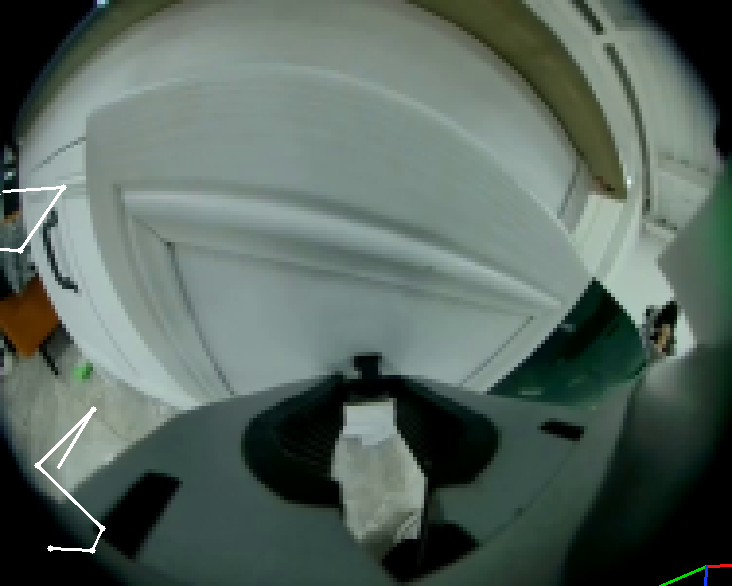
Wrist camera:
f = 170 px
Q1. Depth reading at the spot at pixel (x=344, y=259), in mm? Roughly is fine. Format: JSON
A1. {"result_mm": 65}

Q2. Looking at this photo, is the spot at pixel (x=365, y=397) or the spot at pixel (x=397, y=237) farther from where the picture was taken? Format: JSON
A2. {"result": "spot at pixel (x=365, y=397)"}

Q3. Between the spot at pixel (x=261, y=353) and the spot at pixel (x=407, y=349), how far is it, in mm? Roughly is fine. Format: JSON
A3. {"result_mm": 97}

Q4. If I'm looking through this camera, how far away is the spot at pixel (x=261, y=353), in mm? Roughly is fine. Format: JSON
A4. {"result_mm": 100}

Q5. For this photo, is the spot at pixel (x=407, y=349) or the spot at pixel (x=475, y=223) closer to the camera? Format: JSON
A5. {"result": "spot at pixel (x=475, y=223)"}

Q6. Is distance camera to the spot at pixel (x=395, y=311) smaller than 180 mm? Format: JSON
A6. {"result": true}

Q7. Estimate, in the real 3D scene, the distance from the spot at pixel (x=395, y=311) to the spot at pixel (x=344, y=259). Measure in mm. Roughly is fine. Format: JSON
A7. {"result_mm": 41}

